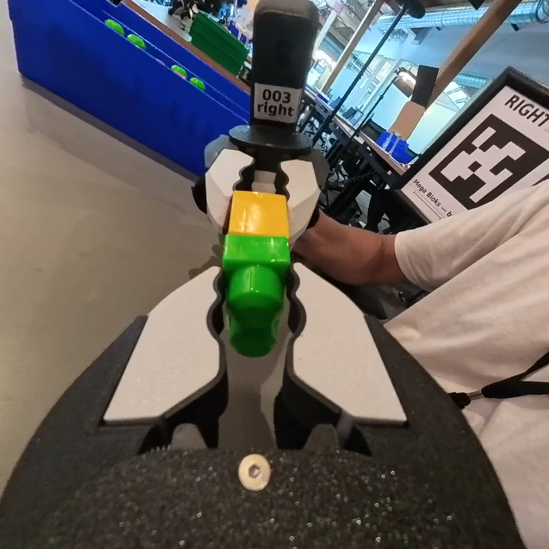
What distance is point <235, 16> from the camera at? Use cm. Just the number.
216.5
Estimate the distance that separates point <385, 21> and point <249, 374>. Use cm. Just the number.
725.3
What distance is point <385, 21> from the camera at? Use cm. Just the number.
533.1
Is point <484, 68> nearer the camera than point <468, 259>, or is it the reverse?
point <468, 259>
